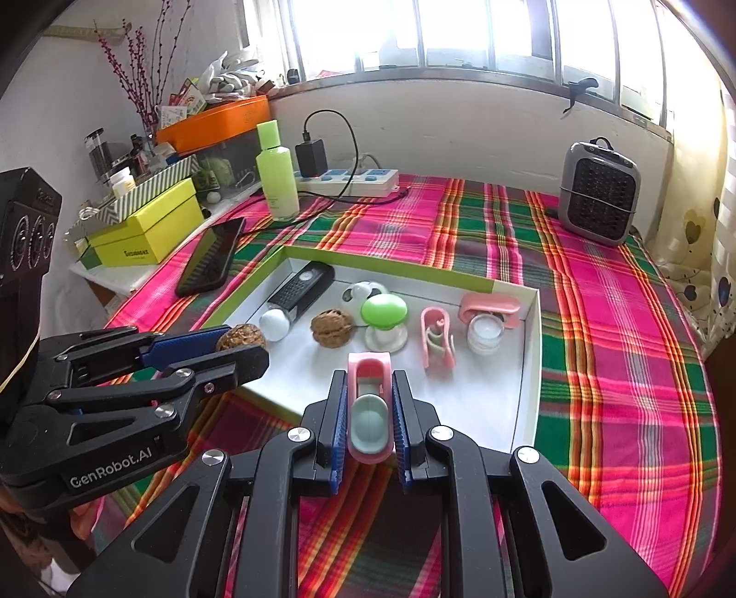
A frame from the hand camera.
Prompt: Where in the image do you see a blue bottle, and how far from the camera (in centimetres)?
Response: not in the image

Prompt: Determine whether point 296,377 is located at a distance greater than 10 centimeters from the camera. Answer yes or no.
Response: yes

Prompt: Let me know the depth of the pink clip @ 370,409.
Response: 10.1 centimeters

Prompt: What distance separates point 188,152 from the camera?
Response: 46.1 centimeters

